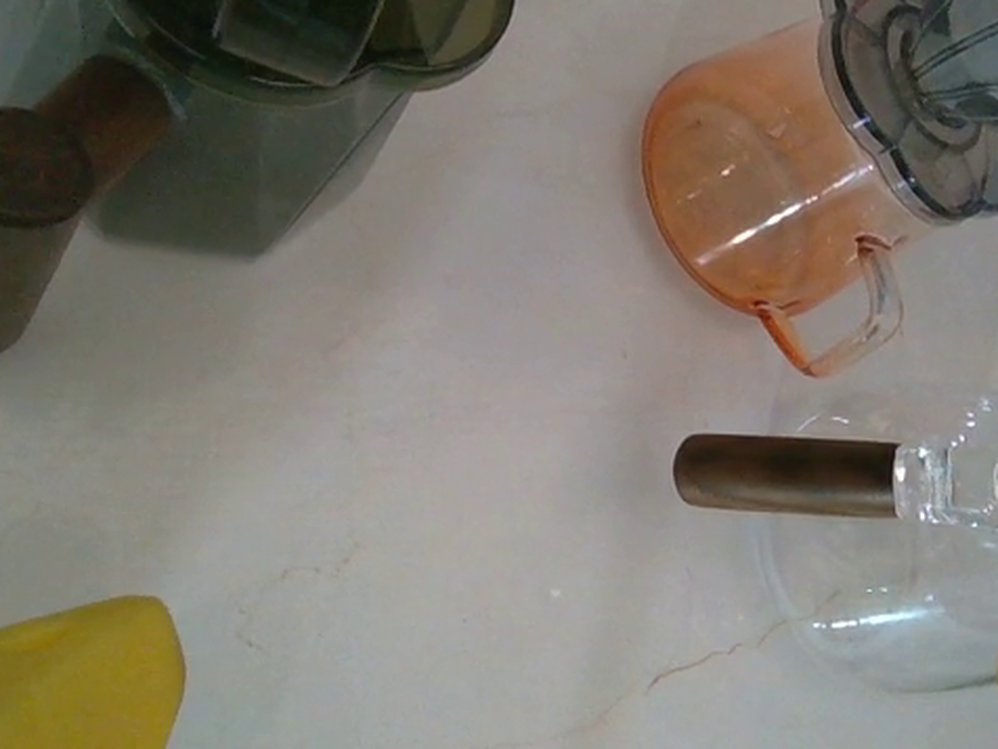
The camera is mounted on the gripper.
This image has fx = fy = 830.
> Of the two sideways gaps around the dark handle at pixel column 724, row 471, is the gap to the left border the smaller one?
no
> Which side edge of the image, right or left, would the dark handle reach if pushed sideways along the longest route out?
left
